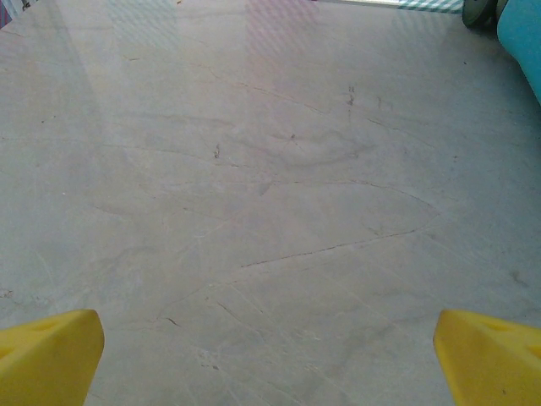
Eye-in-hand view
Question: the move, not forward, that aims the claw at the turquoise shell at (526, 34)?
[A] 193mm to the left; 78mm up
[B] 193mm to the right; 78mm down
[C] 193mm to the left; 78mm down
[D] 193mm to the right; 78mm up
Answer: D

Question: If we only count the gripper's forward direction, how far is the turquoise shell at (526, 34) from the fingertips?
[A] 206mm
[B] 451mm
Answer: A

